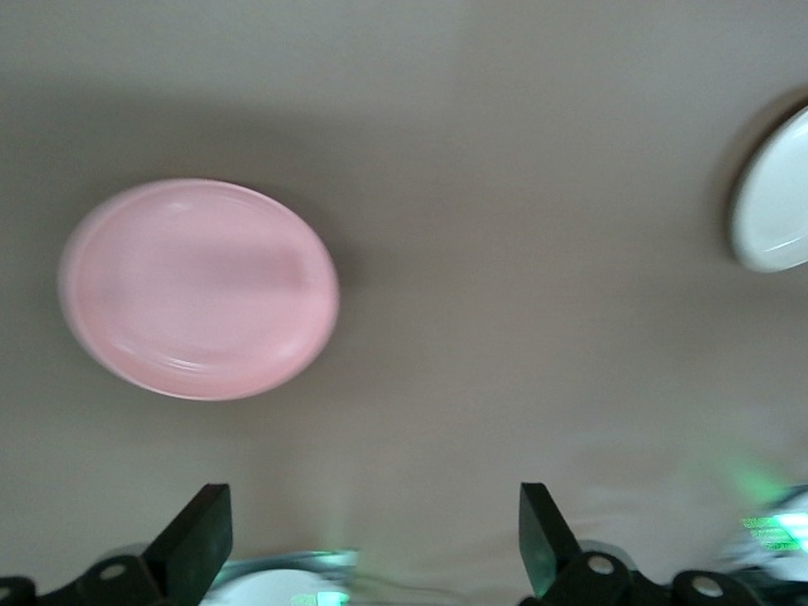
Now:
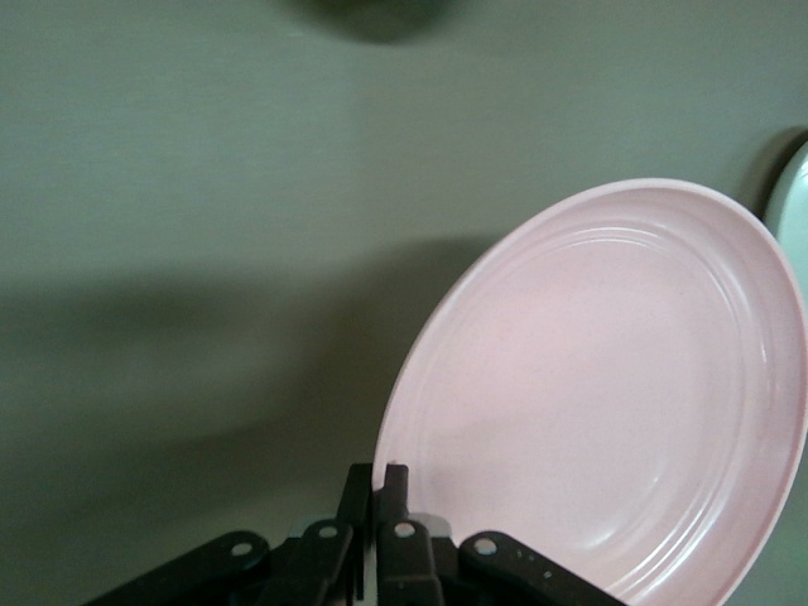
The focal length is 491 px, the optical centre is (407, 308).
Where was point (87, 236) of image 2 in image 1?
[292, 37]
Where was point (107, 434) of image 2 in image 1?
[275, 159]
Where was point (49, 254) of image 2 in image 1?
[271, 43]
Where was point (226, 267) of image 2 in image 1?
[361, 77]
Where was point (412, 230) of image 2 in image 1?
[478, 85]
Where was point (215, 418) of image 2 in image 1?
[331, 169]
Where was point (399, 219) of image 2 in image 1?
[472, 75]
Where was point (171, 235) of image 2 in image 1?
[335, 48]
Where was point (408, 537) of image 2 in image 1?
on the gripper
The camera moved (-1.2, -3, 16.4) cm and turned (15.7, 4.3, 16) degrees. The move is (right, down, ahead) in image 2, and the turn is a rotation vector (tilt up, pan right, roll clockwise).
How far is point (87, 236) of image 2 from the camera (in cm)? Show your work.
In image 1: (292, 37)
Lens distortion: small
Corrected for the turn = (292, 37) rotated by (-15.7, -4.3, -16) degrees = (217, 230)
Parallax in x = 217 - 87 = 130 px
Pixels from centre = 217 - 407 = -190 px
Depth = (focal length * move right - pixels from centre * move ahead) / parallax = (491 * (-1.2) - (-190) * 16.4) / 130 = (-589.2 - (-3116)) / 130 = 2526.8 / 130 = 19.4 cm
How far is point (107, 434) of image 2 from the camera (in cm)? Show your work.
In image 1: (275, 159)
Lens distortion: small
Corrected for the turn = (275, 159) rotated by (-15.7, -4.3, -16) degrees = (223, 341)
Parallax in x = 223 - 107 = 116 px
Pixels from centre = 223 - 407 = -184 px
Depth = (focal length * move right - pixels from centre * move ahead) / parallax = (491 * (-1.2) - (-184) * 16.4) / 116 = (-589.2 - (-3017.6)) / 116 = 2428.4 / 116 = 20.9 cm
